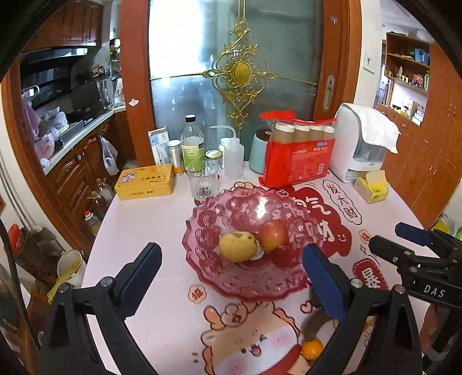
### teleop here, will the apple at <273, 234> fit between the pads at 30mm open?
no

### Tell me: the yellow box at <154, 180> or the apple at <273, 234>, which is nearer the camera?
The apple is closest.

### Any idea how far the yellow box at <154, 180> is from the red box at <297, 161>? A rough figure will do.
I get 424mm.

